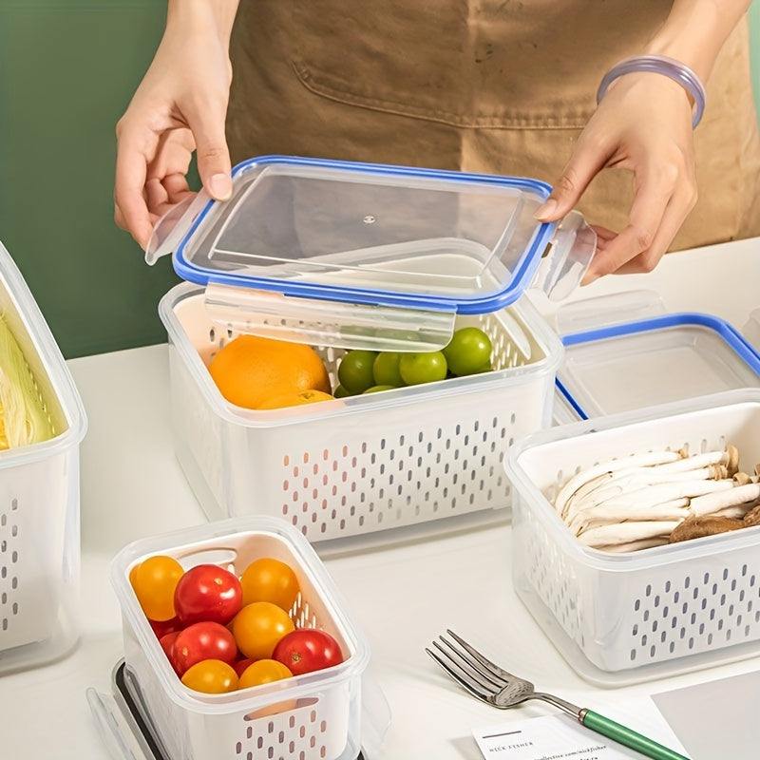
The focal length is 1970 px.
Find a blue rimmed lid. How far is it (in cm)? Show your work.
Position in the image: (367, 251)
Edge pixels: (146, 255), (595, 247)
Size in the image = √((595 − 146)² + (255 − 247)²) = 449 px
Real size ≈ 25.9 cm
Depth = focal length × real size / size in the image = 1970 × 25.9 / 449 = 113.6 cm
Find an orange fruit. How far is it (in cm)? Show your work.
Position in the image: (266, 370)
Edge pixels: (208, 370), (326, 370)
Size in the image = 326 − 208 = 118 px
Real size ≈ 6.9 cm
Depth = focal length × real size / size in the image = 1970 × 6.9 / 118 = 115.2 cm
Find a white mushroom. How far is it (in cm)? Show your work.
Position in the image: (609, 469)
Edge pixels: (555, 497), (678, 451)
Size in the image = √((678 − 555)² + (497 − 451)²) = 131 px
Real size ≈ 7.4 cm
Depth = focal length × real size / size in the image = 1970 × 7.4 / 131 = 111.3 cm
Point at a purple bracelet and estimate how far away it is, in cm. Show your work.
Position in the image: (663, 69)
Edge pixels: (613, 66), (704, 89)
Size in the image = √((704 − 613)² + (89 − 66)²) = 94 px
Real size ≈ 6.0 cm
Depth = focal length × real size / size in the image = 1970 × 6.0 / 94 = 125.7 cm
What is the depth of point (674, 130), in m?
1.213
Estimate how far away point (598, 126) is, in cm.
122.0
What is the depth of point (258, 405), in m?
1.132
